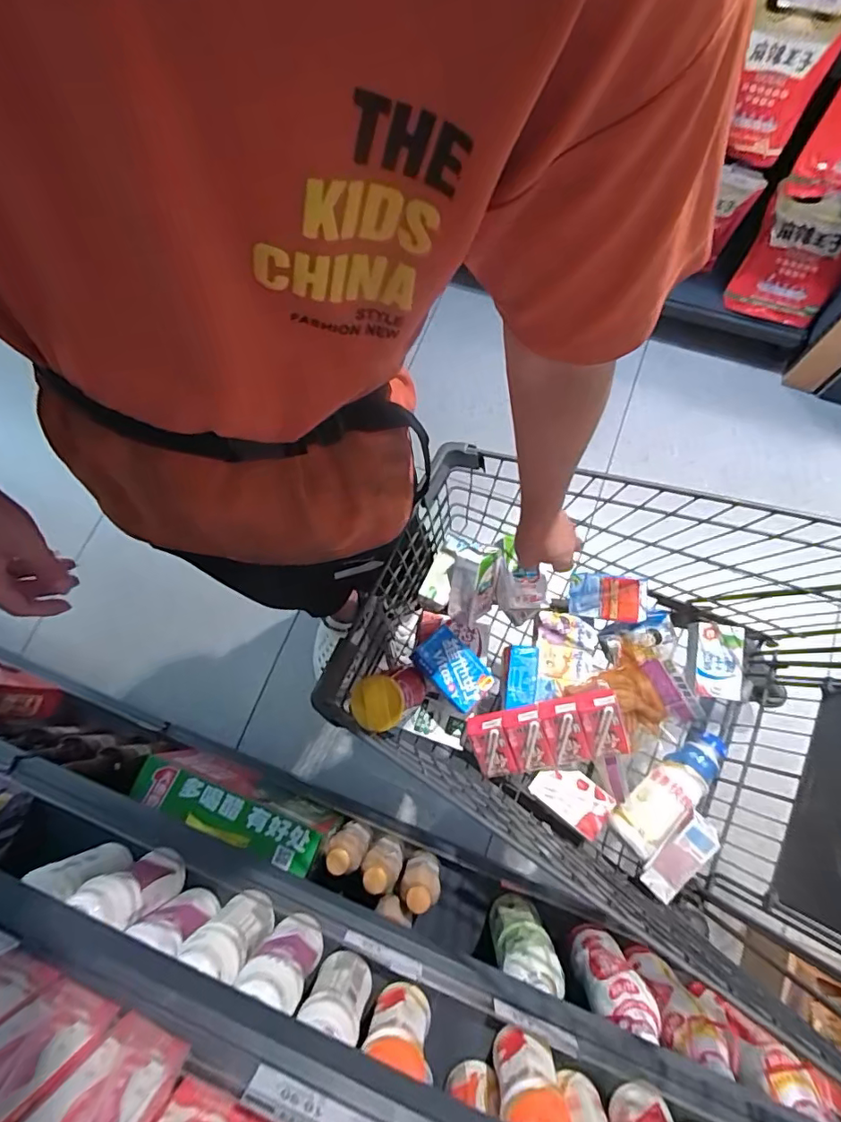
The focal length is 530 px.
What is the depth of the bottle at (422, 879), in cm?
92.3
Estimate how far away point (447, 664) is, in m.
0.714
